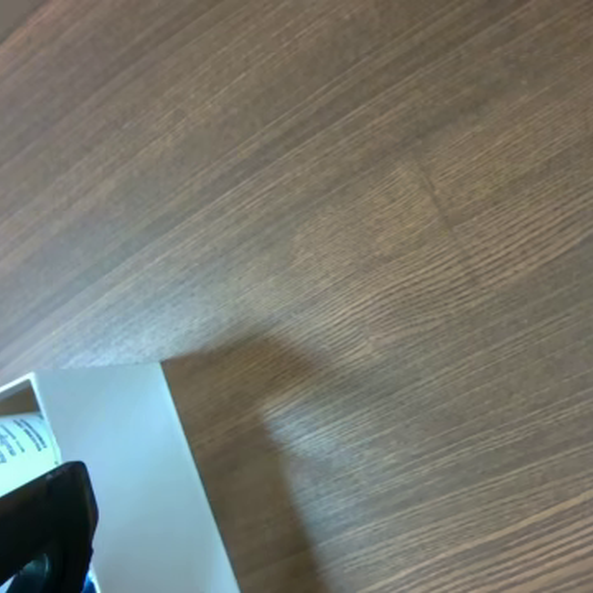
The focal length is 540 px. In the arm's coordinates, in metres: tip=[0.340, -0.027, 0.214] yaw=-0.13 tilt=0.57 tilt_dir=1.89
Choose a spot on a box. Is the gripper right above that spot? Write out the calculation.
Box: pixel (107, 406)
Where the gripper would land: (471, 386)
Offset right in the picture ≈ -0.208 m
Offset up in the picture ≈ -0.014 m
Picture right, in the arm's axes = (cos(yaw), sin(yaw)) = (cos(-0.13), sin(-0.13)) = (0.992, -0.130)
Picture up, in the arm's axes = (-sin(yaw), cos(yaw)) = (0.130, 0.992)
Move = offset right * picture right + offset up * picture up = -0.208 * (0.992, -0.130) + (-0.014) * (0.130, 0.992) = (-0.208, 0.013) m
New position = tip + move = (0.340, -0.027) + (-0.208, 0.013) = (0.132, -0.014) m
Distance to move = sqrt((-0.208)^2 + 0.013^2) = 0.208 m
Lined up (within 0.02 m)? 0.208 >= 0.02, so no
